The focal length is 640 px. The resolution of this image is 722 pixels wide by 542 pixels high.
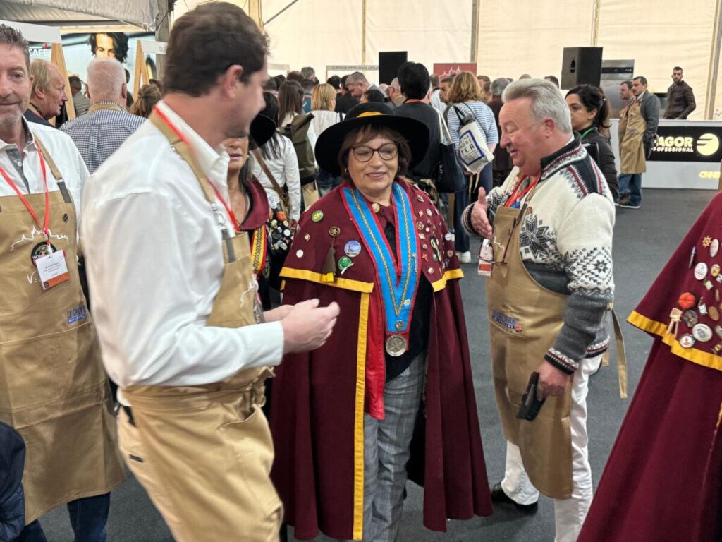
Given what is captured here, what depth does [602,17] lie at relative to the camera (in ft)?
45.1

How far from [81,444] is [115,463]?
14 cm

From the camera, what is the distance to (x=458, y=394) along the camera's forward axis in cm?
222

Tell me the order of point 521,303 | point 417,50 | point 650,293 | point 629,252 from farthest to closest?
point 417,50
point 629,252
point 521,303
point 650,293

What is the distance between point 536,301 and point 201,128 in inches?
49.4

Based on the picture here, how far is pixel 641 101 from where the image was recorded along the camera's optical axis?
8.59 m

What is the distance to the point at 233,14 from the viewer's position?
1.23 m

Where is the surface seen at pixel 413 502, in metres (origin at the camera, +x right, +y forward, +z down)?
(0.22, 2.72, 0.98)

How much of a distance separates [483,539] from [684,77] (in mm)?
13900

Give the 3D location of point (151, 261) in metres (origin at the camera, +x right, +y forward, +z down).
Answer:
(-0.37, 1.12, -0.02)

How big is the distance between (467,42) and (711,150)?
6480 mm

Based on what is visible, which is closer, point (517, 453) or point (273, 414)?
point (273, 414)

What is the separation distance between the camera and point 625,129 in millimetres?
8992

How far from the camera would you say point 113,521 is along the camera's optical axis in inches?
103

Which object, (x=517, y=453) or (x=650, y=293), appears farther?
(x=517, y=453)

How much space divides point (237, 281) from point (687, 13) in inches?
590

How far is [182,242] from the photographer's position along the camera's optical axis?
1.17 meters

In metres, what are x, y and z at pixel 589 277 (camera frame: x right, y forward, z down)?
(0.66, 1.86, 0.02)

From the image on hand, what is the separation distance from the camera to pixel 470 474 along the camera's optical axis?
2289 millimetres

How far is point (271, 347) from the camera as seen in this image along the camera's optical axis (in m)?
1.27

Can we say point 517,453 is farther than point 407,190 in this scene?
Yes

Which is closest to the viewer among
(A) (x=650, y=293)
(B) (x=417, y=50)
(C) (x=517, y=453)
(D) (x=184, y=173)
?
(D) (x=184, y=173)

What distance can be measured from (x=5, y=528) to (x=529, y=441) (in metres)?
1.60
